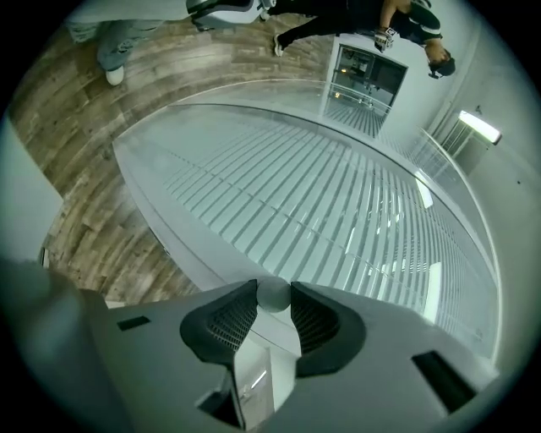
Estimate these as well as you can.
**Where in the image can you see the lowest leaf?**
not in the image

**Locate a small round grey knob with one point.**
x=272, y=293

**Is it the case that the surface at x=215, y=303 is closer to the camera than the surface at x=331, y=132? True or false?**
true

